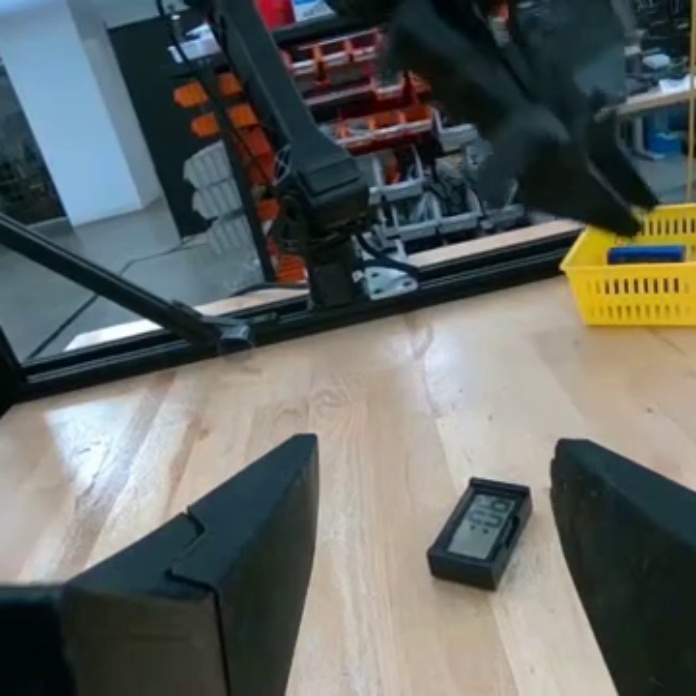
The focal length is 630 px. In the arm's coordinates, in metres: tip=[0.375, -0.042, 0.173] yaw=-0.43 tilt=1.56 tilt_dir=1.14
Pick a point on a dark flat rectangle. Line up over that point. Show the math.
Dark flat rectangle: pixel (482, 530)
Going straight down, the gripper lands: below the image
Offset right in the image ≈ 0.014 m
Offset up in the image ≈ 0.169 m
Image right, in the arm's axes = (cos(yaw), sin(yaw)) = (cos(-0.43), sin(-0.43)) = (0.909, -0.417)
Image up, in the arm's axes = (-sin(yaw), cos(yaw)) = (0.417, 0.909)
Move = offset right × image right + offset up × image up = 0.014 × (0.909, -0.417) + 0.169 × (0.417, 0.909) = (0.083, 0.148) m
Goal = tip + move = (0.375, -0.042) + (0.083, 0.148) = (0.458, 0.106) m
Length of the move = √(0.083² + 0.148²) = 0.170 m
Lined up before moving (within 0.02 m)? 0.170 ≥ 0.02, so no
